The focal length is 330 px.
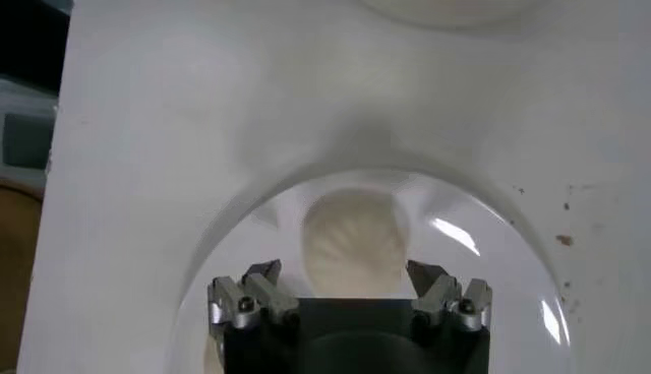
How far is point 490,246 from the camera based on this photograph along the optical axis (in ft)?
0.898

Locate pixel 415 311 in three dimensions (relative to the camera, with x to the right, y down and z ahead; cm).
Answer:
(4.0, 5.7, 15.5)

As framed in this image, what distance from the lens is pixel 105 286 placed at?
271mm

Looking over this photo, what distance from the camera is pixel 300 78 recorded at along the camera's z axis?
0.951ft

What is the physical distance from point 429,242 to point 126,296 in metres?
0.254

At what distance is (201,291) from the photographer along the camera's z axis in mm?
257

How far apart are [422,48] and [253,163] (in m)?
0.181

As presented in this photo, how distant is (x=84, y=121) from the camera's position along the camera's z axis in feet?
0.913

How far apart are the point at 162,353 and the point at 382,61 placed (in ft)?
1.013

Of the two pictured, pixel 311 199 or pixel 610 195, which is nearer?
pixel 311 199

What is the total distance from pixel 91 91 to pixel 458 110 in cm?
31.7

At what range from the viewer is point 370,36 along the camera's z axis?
0.295 m

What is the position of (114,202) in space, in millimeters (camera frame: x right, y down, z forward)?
(-179, 12, 275)

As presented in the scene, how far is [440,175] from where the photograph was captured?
0.954 feet

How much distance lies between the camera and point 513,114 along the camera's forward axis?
29.6 centimetres

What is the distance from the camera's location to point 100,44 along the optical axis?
283mm

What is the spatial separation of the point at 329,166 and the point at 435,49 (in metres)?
0.142

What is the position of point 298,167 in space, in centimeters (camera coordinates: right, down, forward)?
(-2.6, -1.8, 28.5)

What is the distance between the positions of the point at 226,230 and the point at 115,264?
9.4 cm

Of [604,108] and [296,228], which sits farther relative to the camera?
[604,108]
